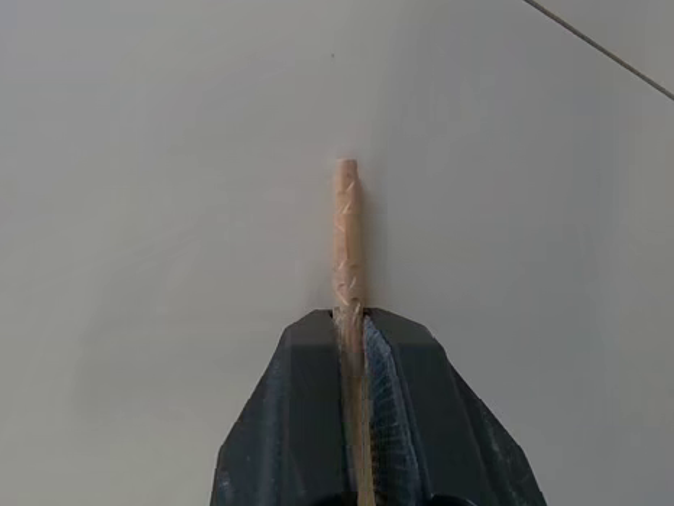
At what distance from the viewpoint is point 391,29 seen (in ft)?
0.39

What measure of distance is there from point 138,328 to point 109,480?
0.087 feet

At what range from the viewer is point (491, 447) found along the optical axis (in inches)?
2.65

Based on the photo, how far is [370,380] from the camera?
0.09 meters

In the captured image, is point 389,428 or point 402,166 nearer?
point 389,428

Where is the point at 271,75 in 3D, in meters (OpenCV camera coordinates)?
(-0.013, -0.034, 0.110)

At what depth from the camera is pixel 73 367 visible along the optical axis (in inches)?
3.74

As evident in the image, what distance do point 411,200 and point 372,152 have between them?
0.01 meters

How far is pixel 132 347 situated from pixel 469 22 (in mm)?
94

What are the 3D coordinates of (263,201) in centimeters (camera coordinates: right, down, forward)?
(-1.4, -0.9, 10.6)

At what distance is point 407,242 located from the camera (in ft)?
0.36

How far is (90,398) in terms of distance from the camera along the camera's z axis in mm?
95

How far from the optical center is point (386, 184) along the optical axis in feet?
0.37

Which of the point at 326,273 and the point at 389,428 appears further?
the point at 326,273

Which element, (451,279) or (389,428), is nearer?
(389,428)

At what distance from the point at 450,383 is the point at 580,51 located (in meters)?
0.09

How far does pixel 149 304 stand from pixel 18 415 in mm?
29

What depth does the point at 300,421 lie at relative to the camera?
65 mm

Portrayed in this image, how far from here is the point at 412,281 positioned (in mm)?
110

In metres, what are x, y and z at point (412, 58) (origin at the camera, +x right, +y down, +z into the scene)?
(0.015, -0.039, 0.118)

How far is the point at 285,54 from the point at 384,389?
0.224 feet
